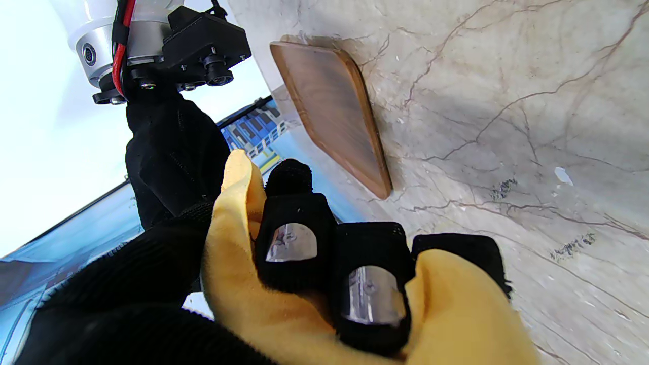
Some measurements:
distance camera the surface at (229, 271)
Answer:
8 cm.
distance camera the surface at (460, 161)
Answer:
23 cm.
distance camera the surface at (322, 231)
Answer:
8 cm.
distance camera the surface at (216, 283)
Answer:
8 cm.
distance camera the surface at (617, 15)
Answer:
10 cm.
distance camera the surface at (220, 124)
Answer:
108 cm.
